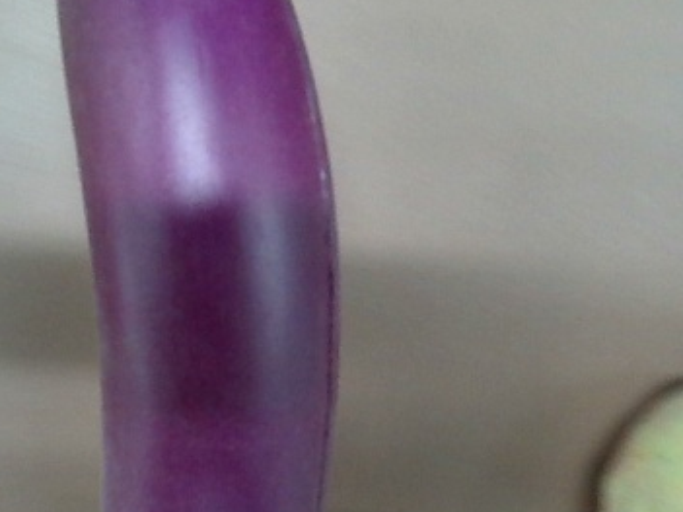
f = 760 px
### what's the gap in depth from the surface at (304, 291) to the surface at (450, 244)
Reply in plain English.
The front-to-back separation from the surface at (304, 291) back to the surface at (450, 244) is 99 millimetres.

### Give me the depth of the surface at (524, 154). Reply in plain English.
The distance from the camera to the surface at (524, 154) comes out to 210 millimetres.

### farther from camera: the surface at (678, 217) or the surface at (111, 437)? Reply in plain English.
Seen from the camera, of the surface at (678, 217) and the surface at (111, 437) the further one is the surface at (678, 217).

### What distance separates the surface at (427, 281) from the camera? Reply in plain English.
The distance from the camera to the surface at (427, 281) is 206 millimetres.

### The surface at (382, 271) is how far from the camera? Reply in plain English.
The depth of the surface at (382, 271) is 203 millimetres.

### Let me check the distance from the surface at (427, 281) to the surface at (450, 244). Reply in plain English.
A string stretched from the surface at (427, 281) to the surface at (450, 244) would measure 12 millimetres.

